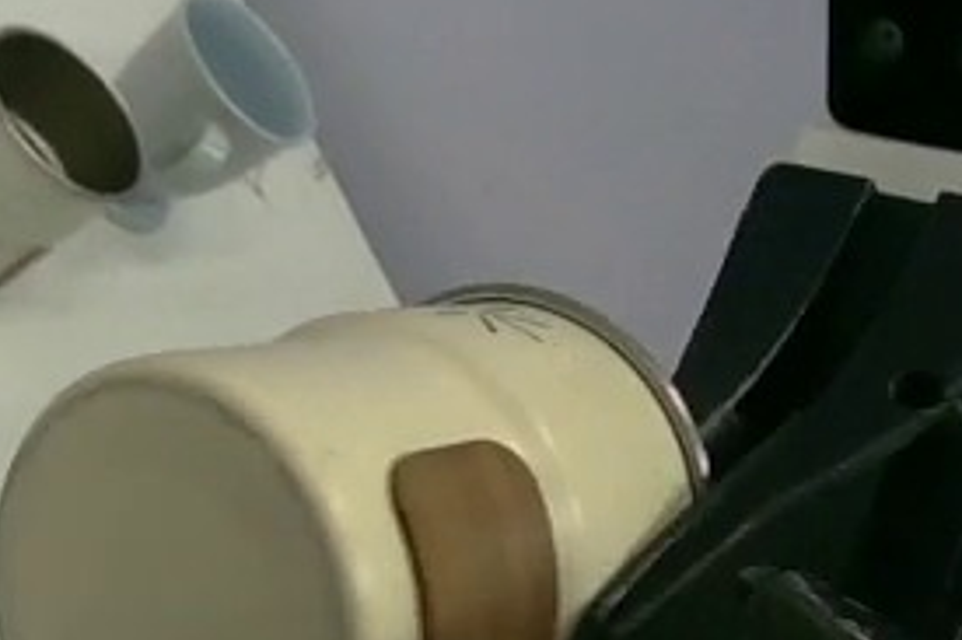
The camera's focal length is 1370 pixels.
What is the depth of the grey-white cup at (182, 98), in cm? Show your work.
True size: about 7.2 cm
Endpoints: (148, 37), (229, 180)
Size in pixels = sqrt((229 - 148)^2 + (180 - 37)^2) = 164 px
Distance from the camera = focal length * true size / size in pixels = 1370 * 7.2 / 164 = 60.1 cm
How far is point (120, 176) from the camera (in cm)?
53.5
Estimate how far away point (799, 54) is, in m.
0.782
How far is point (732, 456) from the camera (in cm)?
22.0
